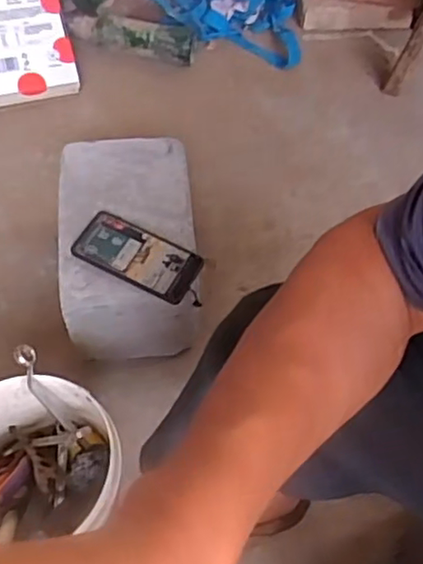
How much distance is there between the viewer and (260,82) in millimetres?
1201

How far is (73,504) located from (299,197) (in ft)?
2.065

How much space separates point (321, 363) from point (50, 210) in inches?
32.86

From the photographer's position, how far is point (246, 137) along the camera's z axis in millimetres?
1128

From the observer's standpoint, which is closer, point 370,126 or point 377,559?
point 377,559

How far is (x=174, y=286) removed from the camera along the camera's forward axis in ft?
2.510

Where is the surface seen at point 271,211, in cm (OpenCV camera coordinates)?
(10.1, -11.9, 103.8)

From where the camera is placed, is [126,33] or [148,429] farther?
[126,33]

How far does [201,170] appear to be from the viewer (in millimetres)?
1081

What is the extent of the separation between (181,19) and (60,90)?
27.8 centimetres

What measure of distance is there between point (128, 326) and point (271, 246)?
0.978 feet

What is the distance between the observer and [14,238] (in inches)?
40.57

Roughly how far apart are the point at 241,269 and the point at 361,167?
30.8 cm

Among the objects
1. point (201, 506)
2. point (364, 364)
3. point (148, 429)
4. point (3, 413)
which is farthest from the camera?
point (148, 429)

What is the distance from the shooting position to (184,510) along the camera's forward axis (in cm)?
22.2

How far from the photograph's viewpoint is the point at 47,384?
71.0 cm

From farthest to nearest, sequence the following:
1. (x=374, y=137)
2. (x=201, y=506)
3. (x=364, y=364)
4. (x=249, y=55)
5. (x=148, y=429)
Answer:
(x=249, y=55), (x=374, y=137), (x=148, y=429), (x=364, y=364), (x=201, y=506)

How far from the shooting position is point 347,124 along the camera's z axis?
1.127m

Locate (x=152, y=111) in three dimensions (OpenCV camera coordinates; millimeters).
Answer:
(-109, -317, 1158)

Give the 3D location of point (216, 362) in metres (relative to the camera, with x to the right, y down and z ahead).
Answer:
(0.004, 0.060, 0.446)

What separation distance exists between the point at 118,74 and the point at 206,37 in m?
0.189

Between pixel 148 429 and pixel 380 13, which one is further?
pixel 380 13

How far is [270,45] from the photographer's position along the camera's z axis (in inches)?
47.92
